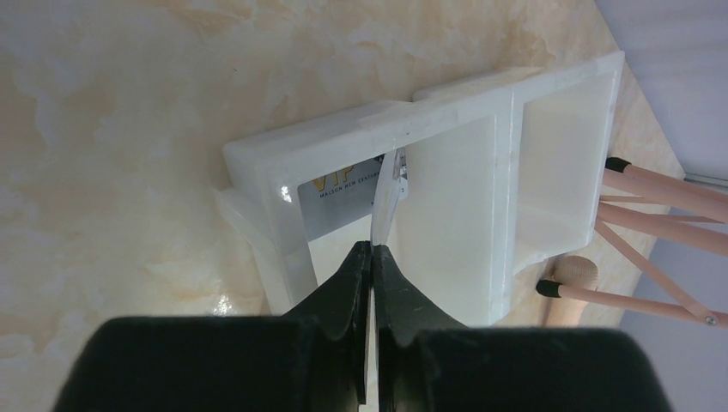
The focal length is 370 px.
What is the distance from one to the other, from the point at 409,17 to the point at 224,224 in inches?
6.24

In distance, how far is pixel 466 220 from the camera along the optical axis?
0.666ft

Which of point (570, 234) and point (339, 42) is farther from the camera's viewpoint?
point (570, 234)

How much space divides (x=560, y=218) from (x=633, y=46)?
25.0cm

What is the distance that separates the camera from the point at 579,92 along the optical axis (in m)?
0.246

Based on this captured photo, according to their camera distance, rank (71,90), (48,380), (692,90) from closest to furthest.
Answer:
1. (71,90)
2. (48,380)
3. (692,90)

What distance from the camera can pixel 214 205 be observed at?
0.181 meters

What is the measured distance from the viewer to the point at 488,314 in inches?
8.68

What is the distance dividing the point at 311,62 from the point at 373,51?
41 millimetres

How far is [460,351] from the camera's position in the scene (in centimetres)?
3.2

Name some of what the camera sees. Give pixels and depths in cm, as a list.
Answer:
- grey-silver card (339, 194): 19.4 cm
- white tray (257, 189): 11.3 cm

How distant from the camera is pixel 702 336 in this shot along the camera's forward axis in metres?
0.707

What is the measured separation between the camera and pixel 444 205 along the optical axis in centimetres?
21.3

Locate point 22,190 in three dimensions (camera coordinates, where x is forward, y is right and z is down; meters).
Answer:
(0.136, -0.129, -0.006)

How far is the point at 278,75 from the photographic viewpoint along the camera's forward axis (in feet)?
0.596

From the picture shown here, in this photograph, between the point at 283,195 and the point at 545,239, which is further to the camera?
the point at 545,239

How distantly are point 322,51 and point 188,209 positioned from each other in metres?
0.104

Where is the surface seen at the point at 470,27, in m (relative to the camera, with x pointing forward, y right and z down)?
(0.251, 0.068, -0.121)
